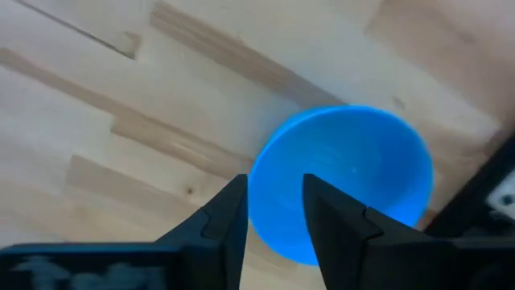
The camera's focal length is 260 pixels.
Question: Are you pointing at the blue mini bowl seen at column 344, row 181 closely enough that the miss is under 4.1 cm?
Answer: no

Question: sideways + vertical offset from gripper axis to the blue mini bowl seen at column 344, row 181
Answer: right 5.8 cm, then down 4.3 cm

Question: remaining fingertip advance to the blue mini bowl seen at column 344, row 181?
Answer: 8.5 cm

